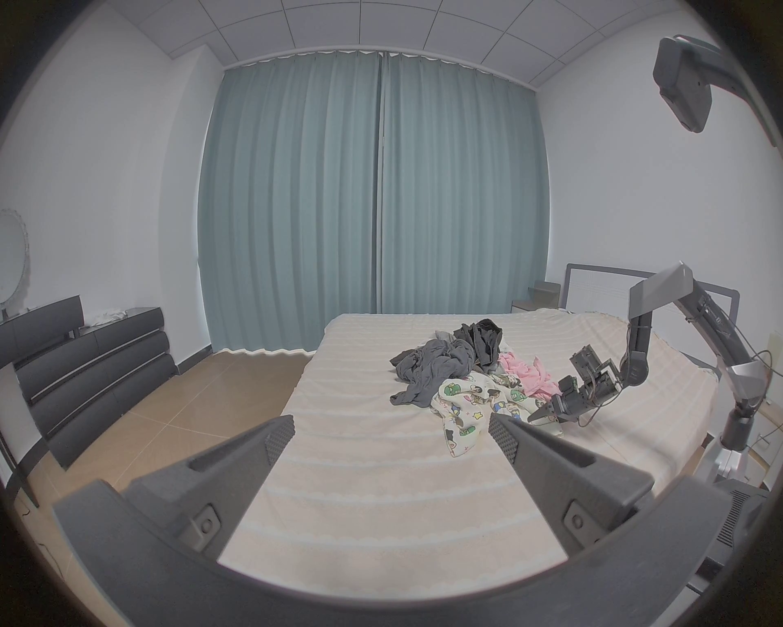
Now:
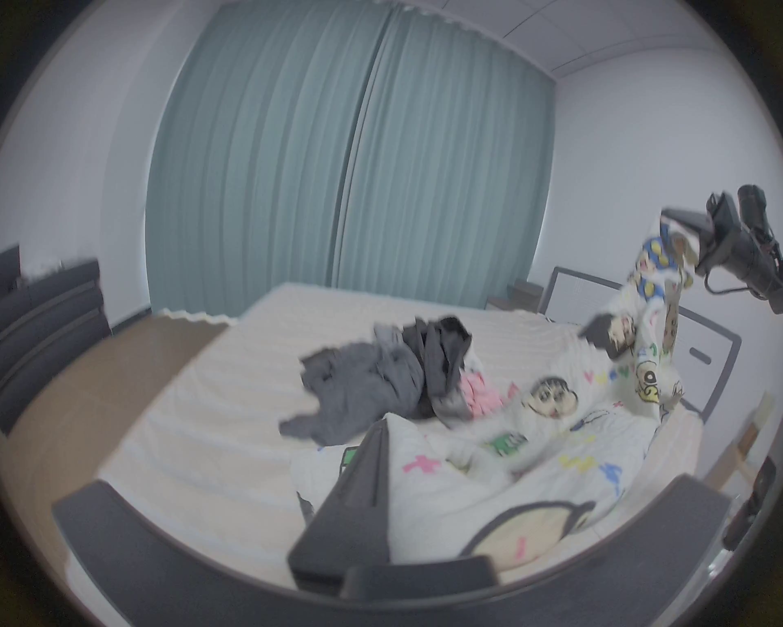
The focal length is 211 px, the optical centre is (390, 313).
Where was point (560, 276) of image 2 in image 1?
[574, 271]
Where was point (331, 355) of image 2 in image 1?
[414, 352]
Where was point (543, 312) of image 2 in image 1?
[564, 307]
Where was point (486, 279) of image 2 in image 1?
[508, 286]
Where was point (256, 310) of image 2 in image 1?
[331, 336]
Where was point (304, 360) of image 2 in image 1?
[392, 361]
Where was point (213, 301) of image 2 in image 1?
[271, 338]
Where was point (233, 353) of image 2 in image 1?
[333, 366]
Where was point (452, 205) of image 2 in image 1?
[468, 227]
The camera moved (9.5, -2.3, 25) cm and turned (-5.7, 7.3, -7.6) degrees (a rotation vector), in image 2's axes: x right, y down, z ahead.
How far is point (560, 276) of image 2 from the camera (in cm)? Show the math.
Match in image 1: (574, 271)
Lens distortion: too large to triangulate
Depth ≈ 141.8 cm
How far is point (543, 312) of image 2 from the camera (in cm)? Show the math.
Match in image 1: (564, 307)
Lens distortion: too large to triangulate
Depth ≈ 155.4 cm
